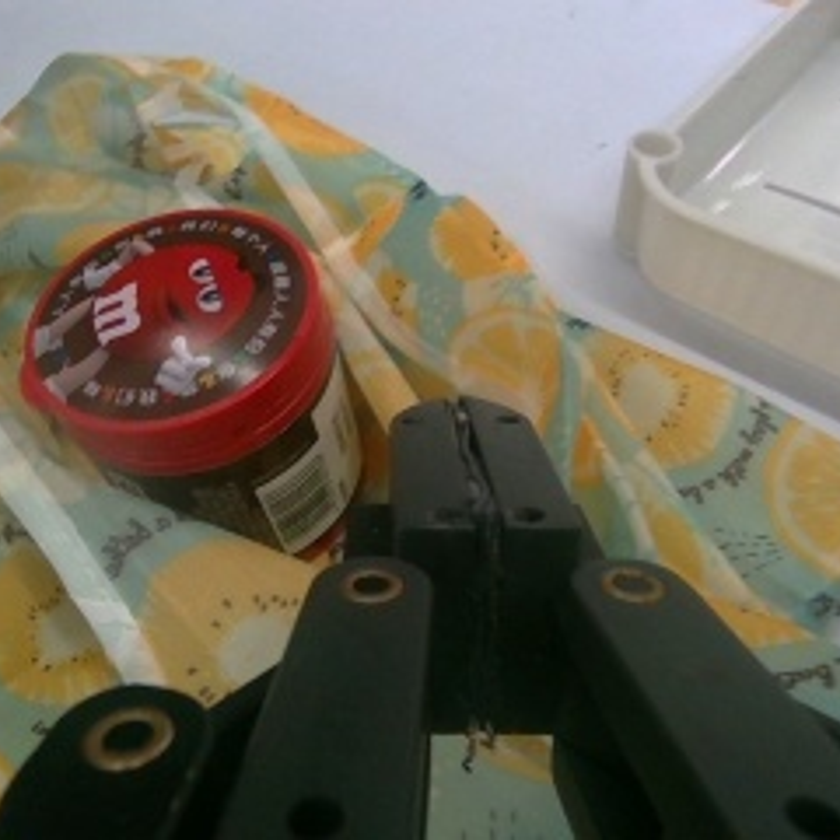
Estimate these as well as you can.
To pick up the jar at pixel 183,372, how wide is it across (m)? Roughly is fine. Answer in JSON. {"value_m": 0.07}
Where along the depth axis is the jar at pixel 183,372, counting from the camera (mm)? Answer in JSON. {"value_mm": 149}
